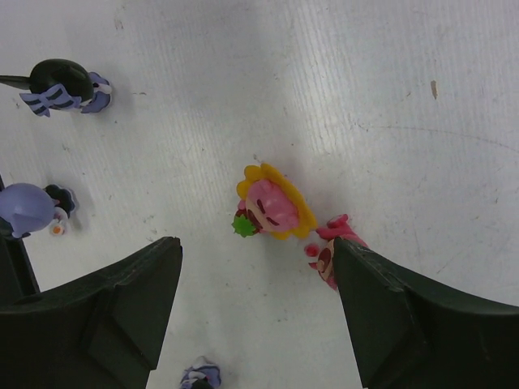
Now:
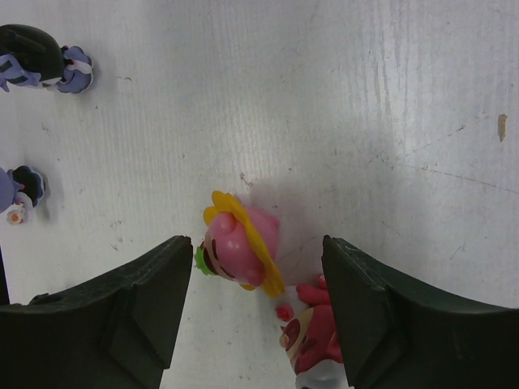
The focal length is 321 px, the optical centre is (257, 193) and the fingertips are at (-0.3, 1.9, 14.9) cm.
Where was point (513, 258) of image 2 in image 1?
[458, 178]
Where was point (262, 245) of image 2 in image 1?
[298, 194]
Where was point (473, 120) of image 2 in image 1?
[415, 87]
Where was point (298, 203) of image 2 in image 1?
[303, 169]
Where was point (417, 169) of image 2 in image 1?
[384, 128]
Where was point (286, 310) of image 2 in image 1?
[314, 248]
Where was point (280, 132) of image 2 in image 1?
[280, 117]
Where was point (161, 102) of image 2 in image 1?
[176, 109]
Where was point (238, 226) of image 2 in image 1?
[274, 186]
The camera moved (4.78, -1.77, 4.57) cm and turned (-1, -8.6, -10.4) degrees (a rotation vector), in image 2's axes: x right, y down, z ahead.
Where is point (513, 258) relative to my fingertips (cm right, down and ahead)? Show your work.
Same point in image 1: (458, 178)
Lens distortion: small
With the camera's turn undone = (458, 178) rotated by (1, 8.6, 10.4) degrees = (532, 216)
Disparity in y = 216 − 258 = -42 px
Pixels from centre = 216 − 193 = 23 px
Depth = (focal length × move down − pixels from centre × move ahead) / disparity = (321 × (-1.77) − 23 × 4.57) / (-42) = (-568.17 − 105.11) / (-42) = -673.28 / (-42) = 16.0 cm
Right of the camera ≈ 13.0 cm
Down from the camera ≈ 3.3 cm
Offset = (right, down, depth) − fingertips = (13.0, 3.3, 16.0) − (-0.3, 1.9, 14.9) = (13.3, 1.4, 1.1) cm
Would the fingertips close on that exact spot? no
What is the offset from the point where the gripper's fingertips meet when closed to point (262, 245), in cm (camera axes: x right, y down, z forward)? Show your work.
Same point in image 1: (298, 194)
Lens distortion: small
With the camera's turn undone = (298, 194) rotated by (1, 8.6, 10.4) degrees = (348, 200)
Disparity in x = 348 − 262 = 86 px
Pixels from centre = 348 − 257 = 91 px
Depth = (focal length × move right − pixels from centre × move ahead) / disparity = (321 × 4.78 − 91 × 4.57) / 86 = (1534.38 − 415.87) / 86 = 1118.51 / 86 = 13.0 cm
Right of the camera = (x − centre x) × depth / focal length = (262 − 257) × 13.0 / 321 = 0.2 cm
Down from the camera = (y − centre y) × depth / focal length = (245 − 193) × 13.0 / 321 = 2.1 cm
Offset = (right, down, depth) − fingertips = (0.2, 2.1, 13.0) − (-0.3, 1.9, 14.9) = (0.5, 0.2, -1.9) cm
Would the fingertips close on that exact spot? maybe
